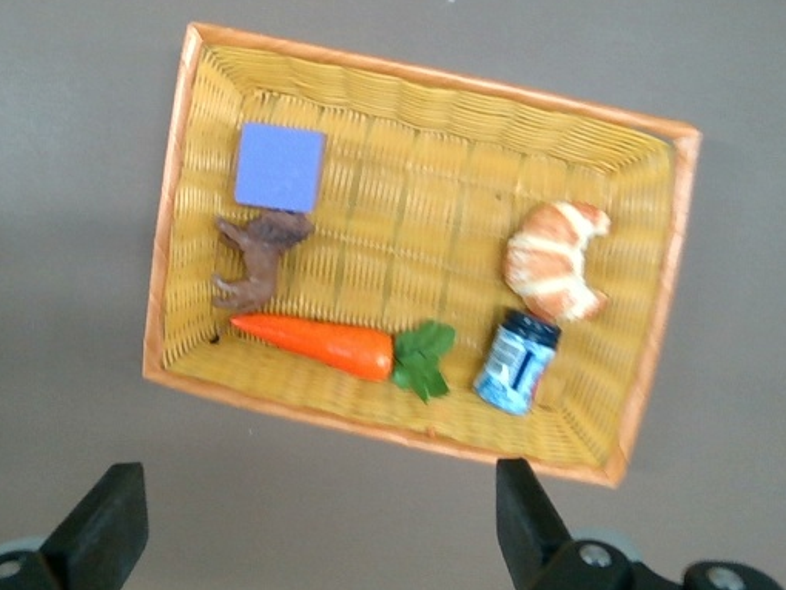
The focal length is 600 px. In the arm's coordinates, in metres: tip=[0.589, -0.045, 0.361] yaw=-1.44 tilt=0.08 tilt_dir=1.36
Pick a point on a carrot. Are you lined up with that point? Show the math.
Carrot: at (406, 358)
Spot straight below the gripper: (377, 283)
Error right in the picture: about 0.025 m
Error up in the picture: about -0.059 m
Picture right, in the arm's axes = (cos(yaw), sin(yaw)) = (cos(-1.44), sin(-1.44)) = (0.130, -0.991)
Picture up, in the arm's axes = (-sin(yaw), cos(yaw)) = (0.991, 0.130)
Move = error right * picture right + error up * picture up = 0.025 * (0.130, -0.991) + (-0.059) * (0.991, 0.130) = (-0.055, -0.032) m
Goal = tip + move = (0.589, -0.045) + (-0.055, -0.032) = (0.534, -0.077) m
Distance to move = sqrt((-0.055)^2 + (-0.032)^2) = 0.064 m
Lined up (within 0.02 m)? 0.064 >= 0.02, so no
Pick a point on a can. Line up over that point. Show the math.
Can: at (524, 342)
Spot straight below the gripper: (377, 283)
Error right in the picture: about 0.120 m
Error up in the picture: about -0.042 m
Picture right, in the arm's axes = (cos(yaw), sin(yaw)) = (cos(-1.44), sin(-1.44)) = (0.130, -0.991)
Picture up, in the arm's axes = (-sin(yaw), cos(yaw)) = (0.991, 0.130)
Move = error right * picture right + error up * picture up = 0.120 * (0.130, -0.991) + (-0.042) * (0.991, 0.130) = (-0.026, -0.124) m
Goal = tip + move = (0.589, -0.045) + (-0.026, -0.124) = (0.563, -0.169) m
Distance to move = sqrt((-0.026)^2 + (-0.124)^2) = 0.127 m
Lined up already (within 0.02 m)? 0.127 >= 0.02, so no
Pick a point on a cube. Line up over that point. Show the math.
Cube: at (278, 164)
Spot straight below the gripper: (377, 283)
Error right in the picture: about -0.069 m
Error up in the picture: about 0.101 m
Picture right, in the arm's axes = (cos(yaw), sin(yaw)) = (cos(-1.44), sin(-1.44)) = (0.130, -0.991)
Picture up, in the arm's axes = (-sin(yaw), cos(yaw)) = (0.991, 0.130)
Move = error right * picture right + error up * picture up = -0.069 * (0.130, -0.991) + 0.101 * (0.991, 0.130) = (0.091, 0.082) m
Goal = tip + move = (0.589, -0.045) + (0.091, 0.082) = (0.680, 0.037) m
Distance to move = sqrt(0.091^2 + 0.082^2) = 0.122 m
Lined up already (within 0.02 m)? 0.122 >= 0.02, so no
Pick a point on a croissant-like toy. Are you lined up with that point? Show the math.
Croissant-like toy: at (546, 253)
Spot straight below the gripper: (377, 283)
Error right in the picture: about 0.135 m
Error up in the picture: about 0.030 m
Picture right, in the arm's axes = (cos(yaw), sin(yaw)) = (cos(-1.44), sin(-1.44)) = (0.130, -0.991)
Picture up, in the arm's axes = (-sin(yaw), cos(yaw)) = (0.991, 0.130)
Move = error right * picture right + error up * picture up = 0.135 * (0.130, -0.991) + 0.030 * (0.991, 0.130) = (0.047, -0.130) m
Goal = tip + move = (0.589, -0.045) + (0.047, -0.130) = (0.636, -0.175) m
Distance to move = sqrt(0.047^2 + (-0.130)^2) = 0.138 m
Lined up (within 0.02 m)? 0.138 >= 0.02, so no
